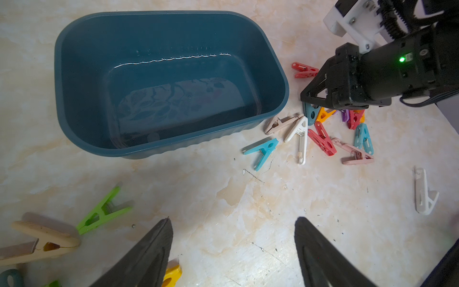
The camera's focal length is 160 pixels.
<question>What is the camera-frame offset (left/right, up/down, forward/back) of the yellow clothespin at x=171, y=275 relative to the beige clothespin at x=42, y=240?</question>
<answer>114 millimetres right; 41 millimetres down; 14 millimetres forward</answer>
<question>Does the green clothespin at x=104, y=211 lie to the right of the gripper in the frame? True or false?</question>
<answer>False</answer>
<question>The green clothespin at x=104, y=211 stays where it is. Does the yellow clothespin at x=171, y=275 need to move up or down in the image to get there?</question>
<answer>Up</answer>
